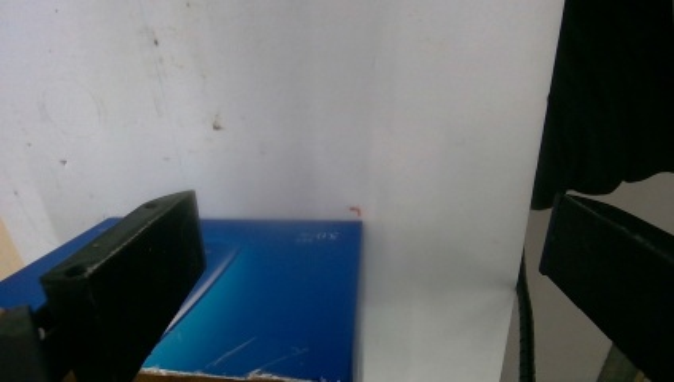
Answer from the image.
The depth at the point at column 232, row 214 is 31.3cm.
The estimated depth of the point at column 150, row 83 from the camera is 27.5cm.
Measured in 3D, the distance from the point at column 232, row 214 to the point at column 150, row 83 is 12.7cm.
Of the two, the point at column 609, row 185 and the point at column 202, row 24, the one nearest the camera is the point at column 202, row 24.
